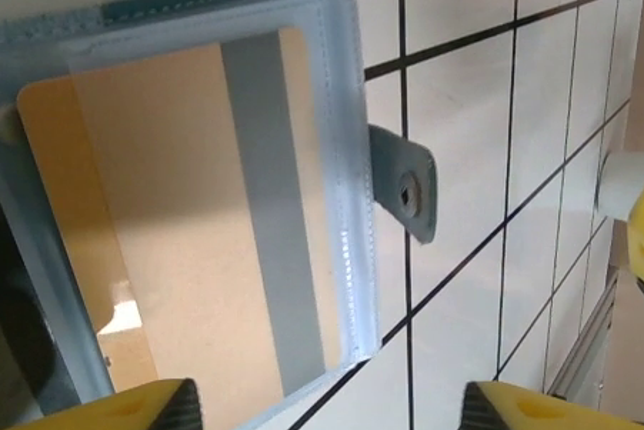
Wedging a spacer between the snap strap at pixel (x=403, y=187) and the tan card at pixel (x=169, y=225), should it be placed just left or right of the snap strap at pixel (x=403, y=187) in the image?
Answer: Left.
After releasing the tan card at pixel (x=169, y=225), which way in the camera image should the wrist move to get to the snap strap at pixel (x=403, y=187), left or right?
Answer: Right.
